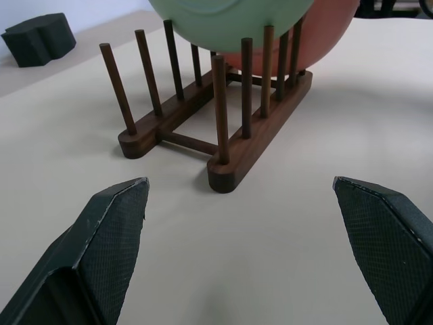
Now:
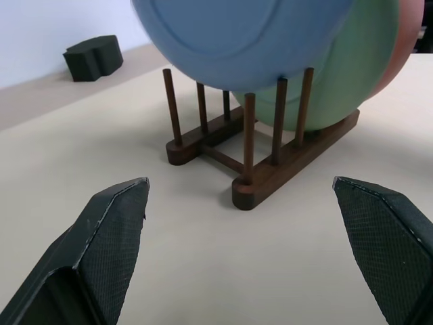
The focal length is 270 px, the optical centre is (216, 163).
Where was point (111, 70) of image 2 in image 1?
[62, 52]
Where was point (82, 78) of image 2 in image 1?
[28, 63]
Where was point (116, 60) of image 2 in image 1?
[66, 41]
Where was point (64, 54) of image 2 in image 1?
[3, 35]
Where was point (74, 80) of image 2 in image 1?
[20, 65]
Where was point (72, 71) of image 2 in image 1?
[15, 55]
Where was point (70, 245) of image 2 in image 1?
on the gripper
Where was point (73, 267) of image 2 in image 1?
on the gripper
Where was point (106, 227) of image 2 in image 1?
on the gripper
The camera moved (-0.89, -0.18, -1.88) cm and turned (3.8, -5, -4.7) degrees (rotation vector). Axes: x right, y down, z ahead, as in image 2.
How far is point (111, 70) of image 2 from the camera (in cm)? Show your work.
Same point in image 1: (62, 52)
Lens distortion: small
With the camera's turn undone = (62, 52) rotated by (-3.8, 5, 4.7) degrees = (103, 66)
Parallax in x = 103 - 111 = -8 px, too small to triangulate
Depth by eye ≈ 54.5 cm
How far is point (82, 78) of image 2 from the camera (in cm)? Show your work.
Same point in image 1: (28, 63)
Lens distortion: small
With the camera's turn undone = (28, 63) rotated by (-3.8, 5, 4.7) degrees = (72, 75)
Parallax in x = 72 - 82 = -10 px
Pixels from centre = 72 - 216 = -144 px
Depth = (focal length · move right - pixels from centre · move ahead) / parallax = (270 · (-0.89) - (-144) · (-1.88)) / (-10) = (-240.3 - 270.72) / (-10) = -511.02 / (-10) = 51.1 cm
